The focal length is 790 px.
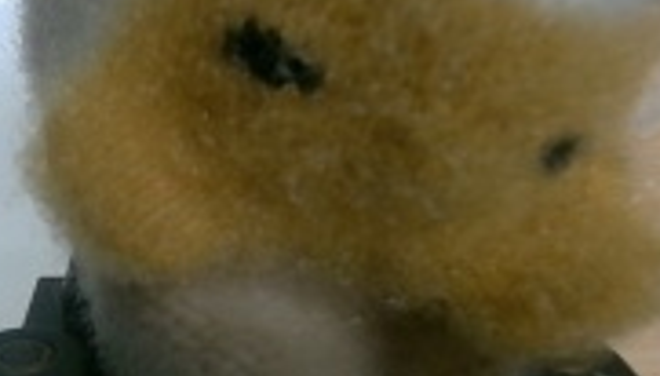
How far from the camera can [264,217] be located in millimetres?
67

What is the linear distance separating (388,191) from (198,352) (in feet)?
0.069

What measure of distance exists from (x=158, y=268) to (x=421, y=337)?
0.077ft

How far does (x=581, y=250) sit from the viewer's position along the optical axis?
7.0 centimetres

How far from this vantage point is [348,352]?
0.069m

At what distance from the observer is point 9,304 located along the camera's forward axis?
212mm

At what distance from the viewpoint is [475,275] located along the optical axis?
68 mm

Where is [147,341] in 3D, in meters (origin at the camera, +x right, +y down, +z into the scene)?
(-0.016, 0.014, 0.068)

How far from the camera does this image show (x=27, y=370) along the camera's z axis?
7.3 centimetres

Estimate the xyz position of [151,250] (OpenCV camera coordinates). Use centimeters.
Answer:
(-1.5, 0.5, 6.5)

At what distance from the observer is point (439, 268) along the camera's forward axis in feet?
0.222

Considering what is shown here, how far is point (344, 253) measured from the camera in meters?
0.068

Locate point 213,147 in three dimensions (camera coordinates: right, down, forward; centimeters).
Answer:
(-1.0, -0.3, 6.6)

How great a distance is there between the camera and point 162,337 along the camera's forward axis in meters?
0.068
